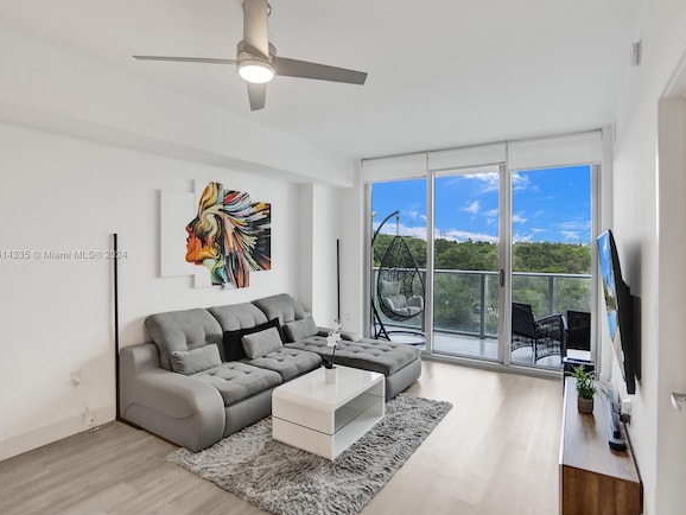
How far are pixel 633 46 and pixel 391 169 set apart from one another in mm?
3312

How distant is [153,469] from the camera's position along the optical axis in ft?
8.44

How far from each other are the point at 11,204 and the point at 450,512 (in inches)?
136

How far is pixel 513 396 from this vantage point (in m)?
3.79

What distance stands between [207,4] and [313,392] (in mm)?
2502

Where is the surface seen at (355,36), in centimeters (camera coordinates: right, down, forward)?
(8, -133, 233)

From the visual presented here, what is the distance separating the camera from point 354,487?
7.65ft

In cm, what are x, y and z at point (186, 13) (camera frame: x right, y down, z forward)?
(-84, -132, 212)

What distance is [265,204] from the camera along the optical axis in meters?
4.75

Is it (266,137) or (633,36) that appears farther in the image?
(266,137)

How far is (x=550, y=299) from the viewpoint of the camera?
14.5ft

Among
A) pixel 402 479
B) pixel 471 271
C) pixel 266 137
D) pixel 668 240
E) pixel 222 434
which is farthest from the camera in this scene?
pixel 471 271

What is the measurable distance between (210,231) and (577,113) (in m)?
3.76

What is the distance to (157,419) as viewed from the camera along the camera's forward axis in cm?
301

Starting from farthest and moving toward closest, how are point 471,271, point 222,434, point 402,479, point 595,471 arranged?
point 471,271 → point 222,434 → point 402,479 → point 595,471

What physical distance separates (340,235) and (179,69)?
3272mm

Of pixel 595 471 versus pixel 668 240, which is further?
pixel 595 471

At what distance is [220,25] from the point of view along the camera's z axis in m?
2.22

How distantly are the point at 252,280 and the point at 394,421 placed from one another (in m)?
2.35

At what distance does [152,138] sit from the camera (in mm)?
3082

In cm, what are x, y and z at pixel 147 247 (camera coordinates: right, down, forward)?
(-177, -9, 359)

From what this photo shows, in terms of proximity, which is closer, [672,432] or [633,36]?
[672,432]

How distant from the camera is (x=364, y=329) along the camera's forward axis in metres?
5.66
